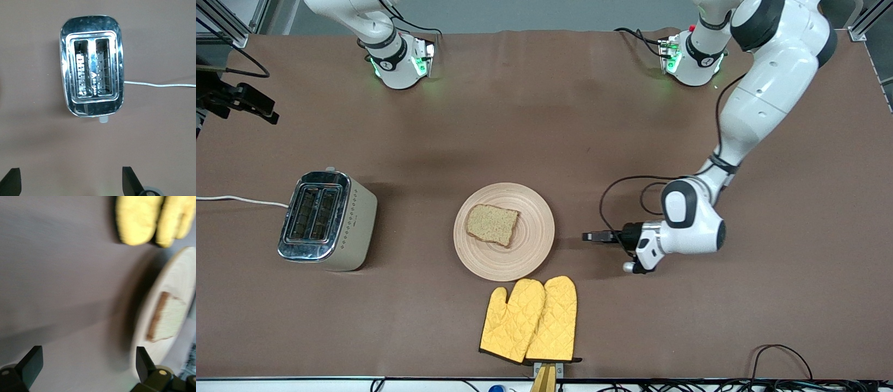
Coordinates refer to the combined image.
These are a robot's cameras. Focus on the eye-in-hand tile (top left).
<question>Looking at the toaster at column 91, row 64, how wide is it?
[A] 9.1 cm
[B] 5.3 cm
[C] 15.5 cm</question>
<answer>[C] 15.5 cm</answer>
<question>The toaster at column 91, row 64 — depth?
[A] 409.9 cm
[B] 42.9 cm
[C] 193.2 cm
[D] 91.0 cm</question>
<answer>[B] 42.9 cm</answer>
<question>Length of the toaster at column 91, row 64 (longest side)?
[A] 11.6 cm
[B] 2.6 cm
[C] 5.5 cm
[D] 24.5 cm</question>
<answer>[D] 24.5 cm</answer>
